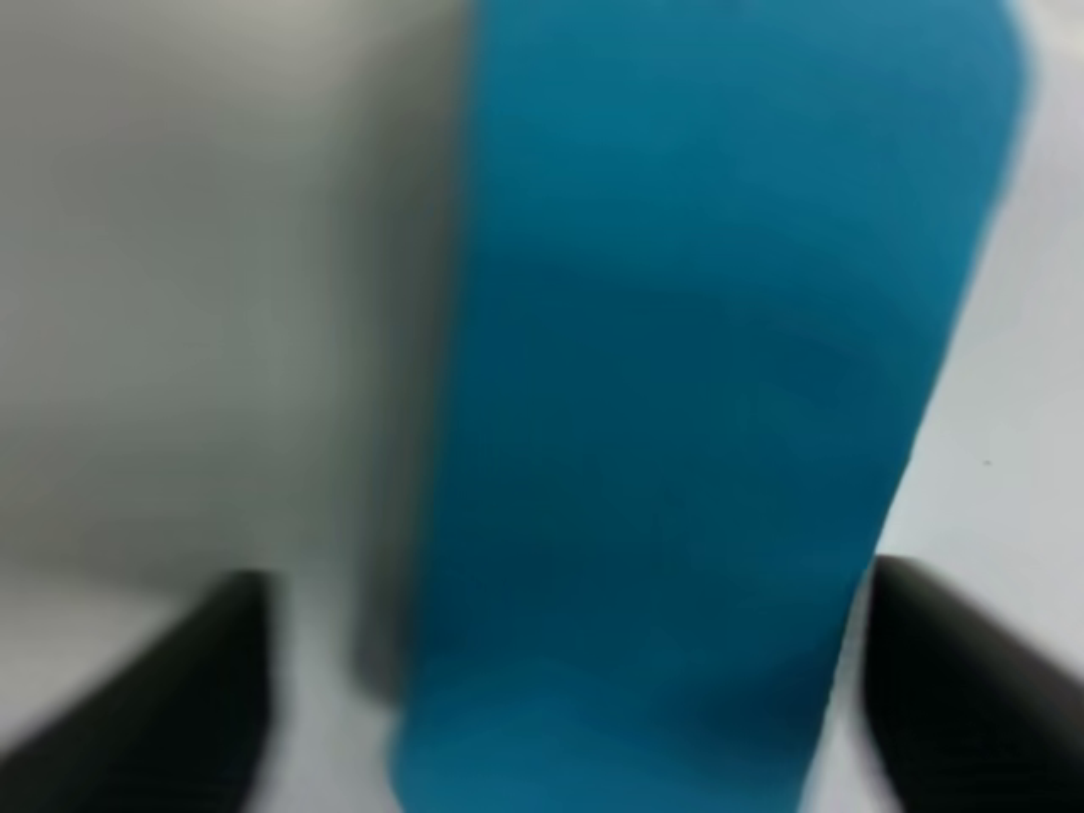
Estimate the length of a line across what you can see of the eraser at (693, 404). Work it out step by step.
Real span ~ 5.4 cm
Opposite edges: (450, 378), (916, 429)
Span in pixels = sqrt((916 - 450)**2 + (429 - 378)**2) = 469 px
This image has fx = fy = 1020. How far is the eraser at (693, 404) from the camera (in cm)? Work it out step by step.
Depth = focal length * real span / span in pixels = 1020 * 5.4 / 469 = 11.7 cm
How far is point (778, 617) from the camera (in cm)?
12.2
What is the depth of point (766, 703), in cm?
12.5
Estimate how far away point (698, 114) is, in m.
0.11
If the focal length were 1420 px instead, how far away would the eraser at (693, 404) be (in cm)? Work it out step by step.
Depth = focal length * real span / span in pixels = 1420 * 5.4 / 469 = 16.3 cm
